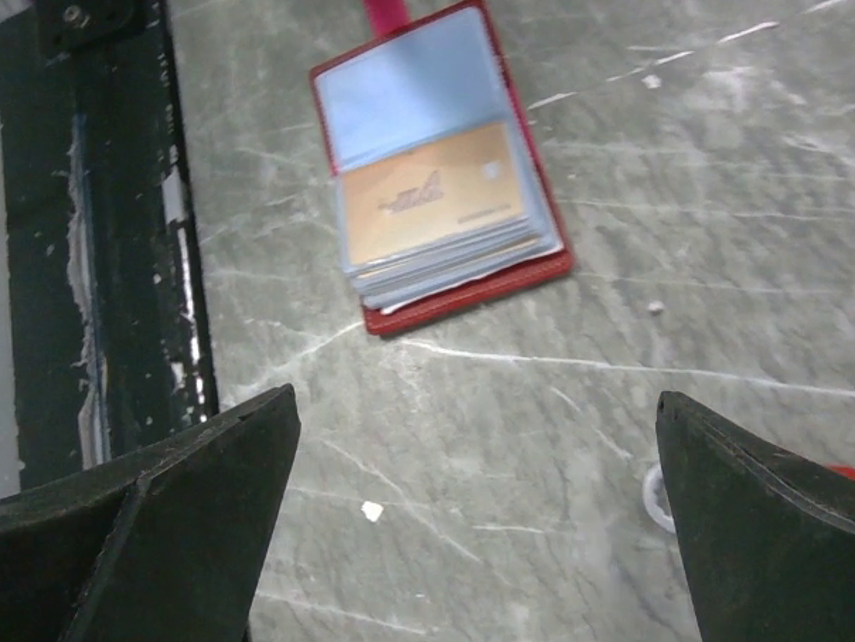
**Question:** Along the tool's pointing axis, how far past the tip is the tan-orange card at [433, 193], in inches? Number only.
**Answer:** 6.0

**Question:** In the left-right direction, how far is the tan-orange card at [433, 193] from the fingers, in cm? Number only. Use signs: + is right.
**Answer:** -2.4

